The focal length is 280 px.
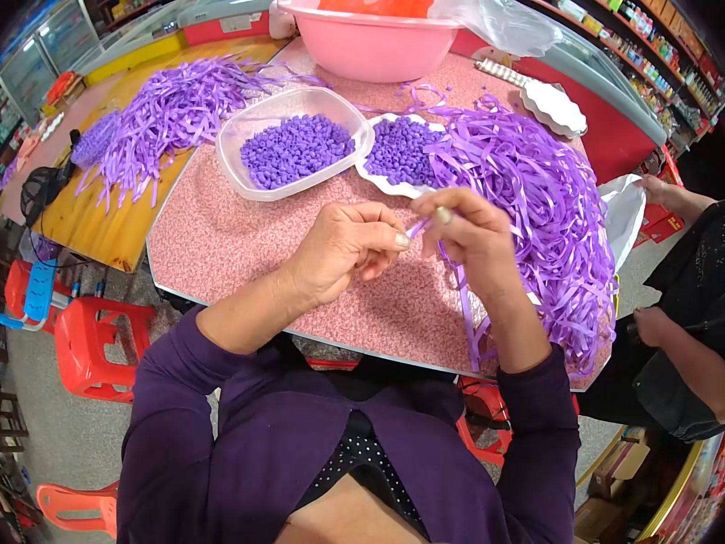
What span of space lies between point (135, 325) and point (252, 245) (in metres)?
0.895

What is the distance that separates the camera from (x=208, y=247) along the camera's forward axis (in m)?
0.363

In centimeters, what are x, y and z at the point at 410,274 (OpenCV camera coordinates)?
(6.3, 0.4, 36.8)

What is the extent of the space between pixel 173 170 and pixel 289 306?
38.5cm

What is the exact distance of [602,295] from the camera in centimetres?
35.2

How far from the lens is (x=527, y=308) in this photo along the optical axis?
0.260 m

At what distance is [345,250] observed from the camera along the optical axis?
0.235 meters

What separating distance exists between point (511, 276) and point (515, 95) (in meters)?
0.587

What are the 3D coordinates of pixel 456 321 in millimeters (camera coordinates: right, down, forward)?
(124, 64, 349)

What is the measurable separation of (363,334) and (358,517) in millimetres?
219

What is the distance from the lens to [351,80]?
0.496m

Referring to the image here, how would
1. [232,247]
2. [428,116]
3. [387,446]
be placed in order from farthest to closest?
[428,116] > [232,247] > [387,446]

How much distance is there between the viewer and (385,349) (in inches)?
13.19

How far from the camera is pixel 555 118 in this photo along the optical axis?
0.441 m

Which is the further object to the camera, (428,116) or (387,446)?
(428,116)

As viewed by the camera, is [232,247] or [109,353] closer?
[232,247]

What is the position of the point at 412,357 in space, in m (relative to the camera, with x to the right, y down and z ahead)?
(0.063, 0.106, 0.333)

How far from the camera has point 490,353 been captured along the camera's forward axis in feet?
1.102

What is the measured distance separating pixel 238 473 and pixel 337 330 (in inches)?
8.24

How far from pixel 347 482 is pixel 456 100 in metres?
0.664

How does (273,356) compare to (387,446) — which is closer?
(387,446)

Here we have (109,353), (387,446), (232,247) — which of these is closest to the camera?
(387,446)

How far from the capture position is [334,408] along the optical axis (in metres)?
0.254
